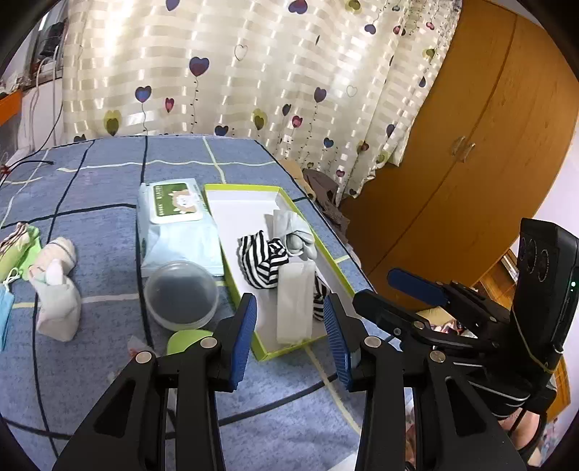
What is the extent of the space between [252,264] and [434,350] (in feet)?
0.765

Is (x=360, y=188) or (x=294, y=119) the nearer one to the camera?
(x=294, y=119)

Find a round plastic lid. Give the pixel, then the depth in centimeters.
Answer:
(181, 294), 18.1 centimeters

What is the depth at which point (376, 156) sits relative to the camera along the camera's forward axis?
881 mm

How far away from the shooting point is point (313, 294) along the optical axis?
9.79 inches

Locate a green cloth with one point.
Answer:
(22, 250)

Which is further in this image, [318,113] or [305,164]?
[305,164]

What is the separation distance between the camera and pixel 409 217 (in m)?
0.906

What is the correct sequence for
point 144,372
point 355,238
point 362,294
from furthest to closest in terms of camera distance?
point 355,238, point 362,294, point 144,372

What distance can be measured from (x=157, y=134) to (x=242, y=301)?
617 millimetres

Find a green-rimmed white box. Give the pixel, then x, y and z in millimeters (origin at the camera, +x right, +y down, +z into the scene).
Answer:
[250,188], at (-68, -98, 394)

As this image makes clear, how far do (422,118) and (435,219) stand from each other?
463 millimetres

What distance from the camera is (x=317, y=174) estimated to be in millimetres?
987

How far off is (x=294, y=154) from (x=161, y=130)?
548 mm

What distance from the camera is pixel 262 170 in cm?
51.0

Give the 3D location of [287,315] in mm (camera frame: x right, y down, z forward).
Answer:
(0, 81, 240)

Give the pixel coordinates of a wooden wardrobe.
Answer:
(470, 145)

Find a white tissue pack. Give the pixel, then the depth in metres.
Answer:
[295, 304], 0.245 metres

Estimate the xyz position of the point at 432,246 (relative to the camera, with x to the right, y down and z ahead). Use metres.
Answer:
(0.639, 0.017, 0.830)

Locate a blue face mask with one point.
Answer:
[5, 312]

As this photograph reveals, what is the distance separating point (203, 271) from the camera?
0.670ft

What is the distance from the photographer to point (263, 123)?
67.6cm

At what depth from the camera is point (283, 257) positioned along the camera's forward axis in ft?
0.975
